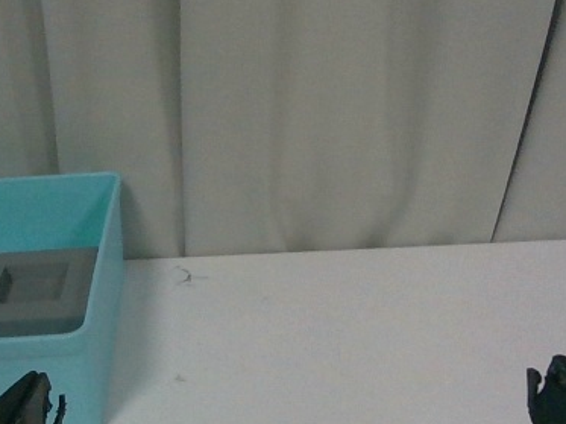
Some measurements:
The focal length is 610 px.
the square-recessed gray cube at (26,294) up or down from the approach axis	down
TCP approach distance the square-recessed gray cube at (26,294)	11.4 inches
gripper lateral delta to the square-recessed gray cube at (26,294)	left: 6.0 inches
